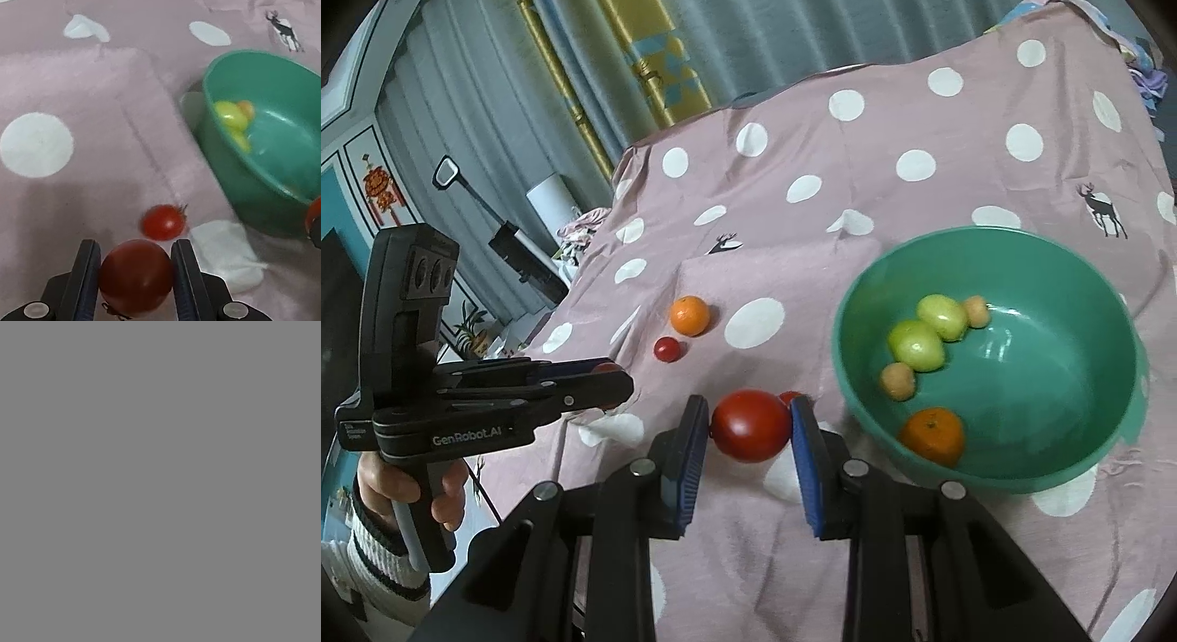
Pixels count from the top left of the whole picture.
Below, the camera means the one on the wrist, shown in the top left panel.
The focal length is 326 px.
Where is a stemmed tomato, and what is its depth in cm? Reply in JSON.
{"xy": [164, 221], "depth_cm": 23.8}
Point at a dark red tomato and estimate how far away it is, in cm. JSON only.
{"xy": [136, 278], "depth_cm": 10.4}
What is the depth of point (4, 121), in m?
0.289
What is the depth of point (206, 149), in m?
0.273
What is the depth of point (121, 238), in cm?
24.6
